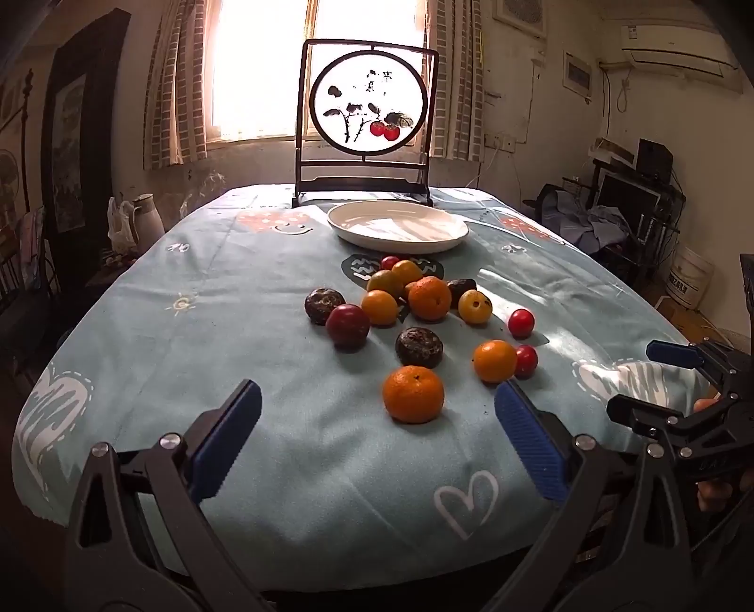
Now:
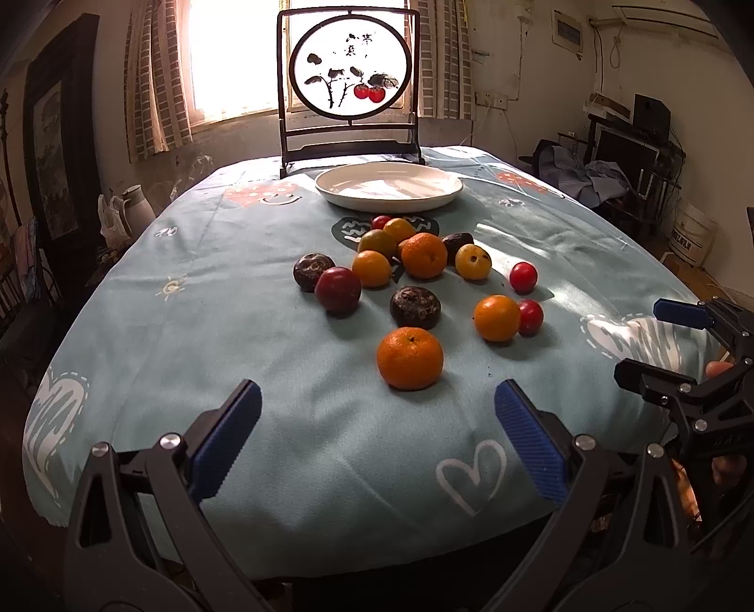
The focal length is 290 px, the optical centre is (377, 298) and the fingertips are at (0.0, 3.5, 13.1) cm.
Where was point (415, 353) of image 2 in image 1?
[419, 390]
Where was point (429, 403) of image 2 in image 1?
[429, 435]
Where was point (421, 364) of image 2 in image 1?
[423, 399]
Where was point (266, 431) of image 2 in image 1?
[275, 452]
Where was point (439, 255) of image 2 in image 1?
[444, 299]
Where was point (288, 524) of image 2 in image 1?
[292, 538]
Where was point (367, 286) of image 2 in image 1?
[375, 324]
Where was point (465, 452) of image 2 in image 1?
[461, 480]
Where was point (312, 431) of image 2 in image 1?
[320, 455]
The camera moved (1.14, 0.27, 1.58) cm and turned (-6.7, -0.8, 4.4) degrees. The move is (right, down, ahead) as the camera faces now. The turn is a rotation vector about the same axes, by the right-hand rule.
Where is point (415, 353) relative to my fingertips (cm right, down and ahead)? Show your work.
In image 1: (419, 390)
Lens distortion: too large to triangulate
Depth: about 17.7 cm
Right of the camera = (x - centre x) * depth / focal length = (415 - 377) * 17.7 / 290 = 2.3 cm
Down from the camera = (y - centre y) * depth / focal length = (353 - 298) * 17.7 / 290 = 3.4 cm
Offset = (right, down, depth) - fingertips = (2.3, 3.4, 17.7) - (0.0, 3.5, 13.1) = (2.3, -0.1, 4.6) cm
Is that point where the fingertips would close? no
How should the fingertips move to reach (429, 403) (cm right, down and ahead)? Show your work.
In image 1: (429, 435)
Lens distortion: too large to triangulate
Depth: about 16.9 cm
Right of the camera: about 3.2 cm
Down from the camera: about 6.5 cm
Offset = (right, down, depth) - fingertips = (3.2, 6.5, 16.9) - (0.0, 3.5, 13.1) = (3.2, 3.0, 3.8) cm
Is that point where the fingertips would close? no
